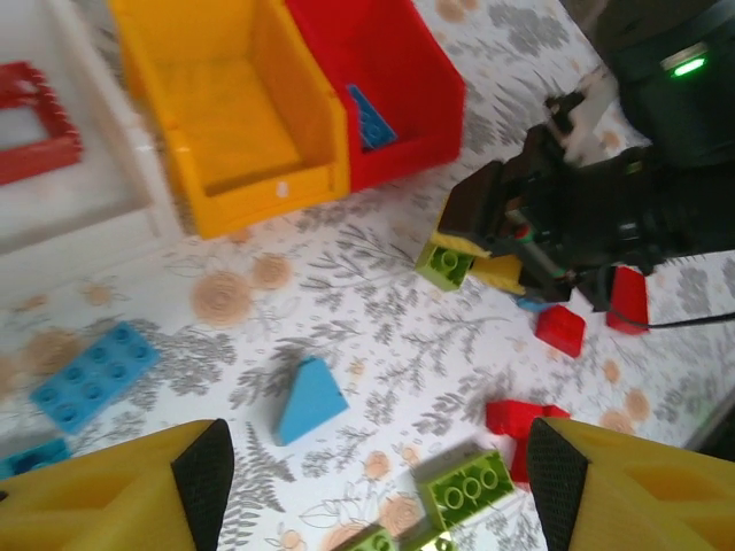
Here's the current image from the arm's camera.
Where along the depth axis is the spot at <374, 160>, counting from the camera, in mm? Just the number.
357
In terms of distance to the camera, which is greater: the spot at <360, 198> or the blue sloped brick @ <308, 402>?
spot at <360, 198>
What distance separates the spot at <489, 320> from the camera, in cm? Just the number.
39.5
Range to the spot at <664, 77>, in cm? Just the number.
15.0
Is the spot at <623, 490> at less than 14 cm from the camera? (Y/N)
Y.
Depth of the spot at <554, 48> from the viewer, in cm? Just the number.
58.5
